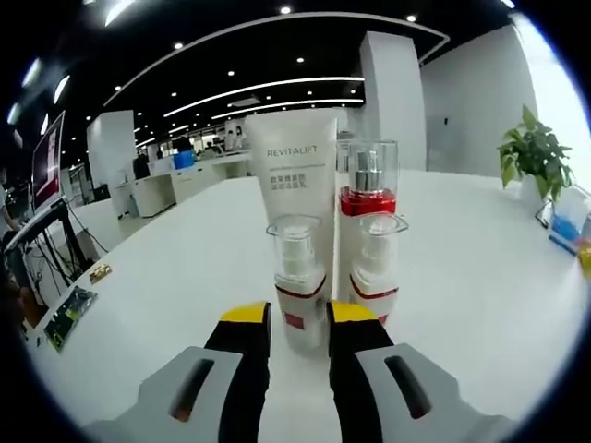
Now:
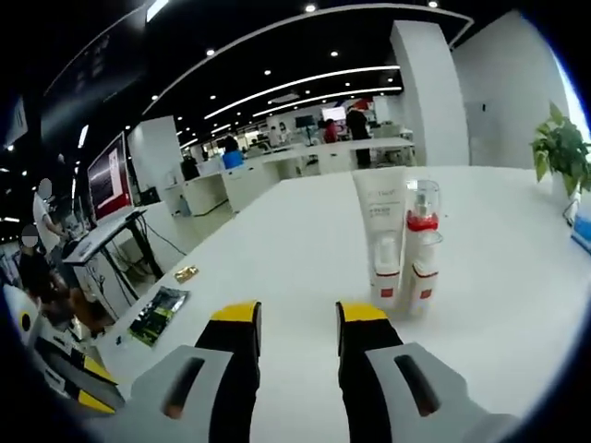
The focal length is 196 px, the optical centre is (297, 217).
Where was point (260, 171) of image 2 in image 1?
[209, 172]
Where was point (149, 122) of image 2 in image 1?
[108, 114]
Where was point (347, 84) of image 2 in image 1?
[309, 93]
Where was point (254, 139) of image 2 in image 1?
[209, 142]
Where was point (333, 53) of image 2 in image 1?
[300, 60]
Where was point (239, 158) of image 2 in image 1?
[191, 159]
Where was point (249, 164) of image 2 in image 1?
[199, 165]
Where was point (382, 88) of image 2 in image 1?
[344, 99]
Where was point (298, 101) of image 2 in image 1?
[258, 107]
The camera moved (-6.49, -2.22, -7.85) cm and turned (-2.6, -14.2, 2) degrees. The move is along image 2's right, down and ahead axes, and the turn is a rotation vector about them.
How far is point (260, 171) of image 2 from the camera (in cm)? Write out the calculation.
Match in image 1: (209, 172)
Lens distortion: too large to triangulate
Depth by eye: about 269.7 cm
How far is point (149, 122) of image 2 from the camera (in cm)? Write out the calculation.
Match in image 1: (108, 114)
Lens distortion: too large to triangulate
Depth by eye: about 321.2 cm
